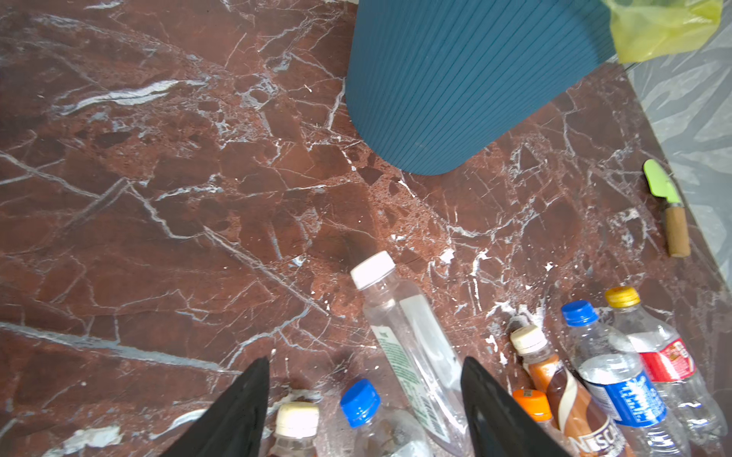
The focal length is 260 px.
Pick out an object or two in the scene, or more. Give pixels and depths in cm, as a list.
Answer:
- green spatula [662,185]: 46.7 cm

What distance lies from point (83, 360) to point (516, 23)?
36.6cm

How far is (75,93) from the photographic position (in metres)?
0.24

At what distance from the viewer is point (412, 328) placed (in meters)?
0.21

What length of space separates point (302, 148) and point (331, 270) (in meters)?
0.13

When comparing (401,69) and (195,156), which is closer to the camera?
(401,69)

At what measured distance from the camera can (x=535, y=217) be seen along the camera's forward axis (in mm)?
367

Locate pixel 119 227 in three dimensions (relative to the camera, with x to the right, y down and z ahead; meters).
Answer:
(-0.213, 0.000, 0.223)

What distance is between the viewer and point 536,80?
18.2 cm

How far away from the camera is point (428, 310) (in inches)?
8.53

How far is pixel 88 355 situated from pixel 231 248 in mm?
120

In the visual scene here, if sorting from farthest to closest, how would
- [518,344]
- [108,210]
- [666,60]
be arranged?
1. [666,60]
2. [518,344]
3. [108,210]

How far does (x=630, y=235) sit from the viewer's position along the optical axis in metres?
0.42

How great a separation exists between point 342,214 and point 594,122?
52.3 centimetres

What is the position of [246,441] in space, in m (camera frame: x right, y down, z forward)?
(-0.037, 0.063, 0.080)

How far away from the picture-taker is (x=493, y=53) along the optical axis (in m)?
0.17

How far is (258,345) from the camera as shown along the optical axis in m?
0.23

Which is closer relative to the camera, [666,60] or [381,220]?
[381,220]
